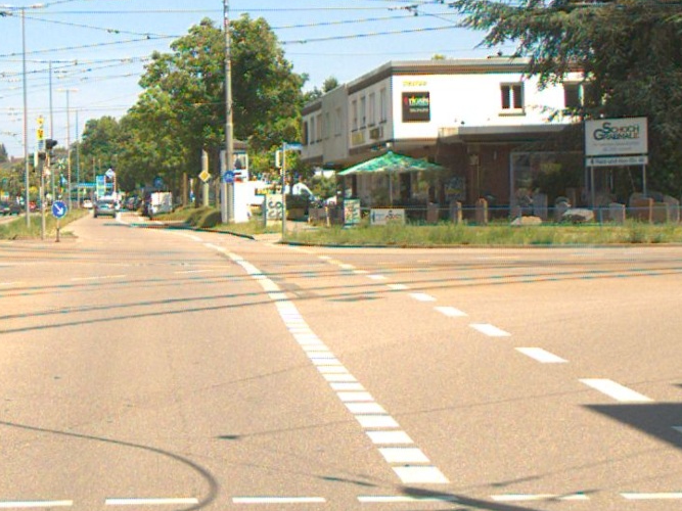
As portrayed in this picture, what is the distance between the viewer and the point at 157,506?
8237 millimetres

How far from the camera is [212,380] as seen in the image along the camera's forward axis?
1380cm

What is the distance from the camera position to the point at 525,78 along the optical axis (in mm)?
74678

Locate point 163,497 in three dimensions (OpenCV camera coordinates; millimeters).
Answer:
(-915, 1187, 8494)

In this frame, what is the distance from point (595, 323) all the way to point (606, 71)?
1752 inches

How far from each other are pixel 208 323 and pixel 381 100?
58.2m

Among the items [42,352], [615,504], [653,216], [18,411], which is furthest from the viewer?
[653,216]

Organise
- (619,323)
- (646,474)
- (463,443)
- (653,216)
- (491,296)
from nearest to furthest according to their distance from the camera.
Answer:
(646,474) → (463,443) → (619,323) → (491,296) → (653,216)

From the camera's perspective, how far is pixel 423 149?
7703 cm

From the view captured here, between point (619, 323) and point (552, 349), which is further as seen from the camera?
point (619, 323)

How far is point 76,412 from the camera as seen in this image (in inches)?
461

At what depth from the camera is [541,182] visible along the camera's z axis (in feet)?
220

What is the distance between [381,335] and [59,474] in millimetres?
9177

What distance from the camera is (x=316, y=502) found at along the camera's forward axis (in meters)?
8.43

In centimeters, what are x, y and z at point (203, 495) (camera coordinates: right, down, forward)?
(-71, 118, 859)

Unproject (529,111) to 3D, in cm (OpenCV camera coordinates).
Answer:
(829, -611, 7475)

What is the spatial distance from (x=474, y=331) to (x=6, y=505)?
10634 millimetres

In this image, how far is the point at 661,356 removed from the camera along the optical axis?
51.5 feet

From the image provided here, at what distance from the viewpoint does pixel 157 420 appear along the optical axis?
11.3 meters

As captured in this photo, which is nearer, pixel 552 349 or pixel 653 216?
pixel 552 349

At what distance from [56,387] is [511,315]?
8537 mm

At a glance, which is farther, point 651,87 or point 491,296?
point 651,87

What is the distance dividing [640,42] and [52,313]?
43996 millimetres
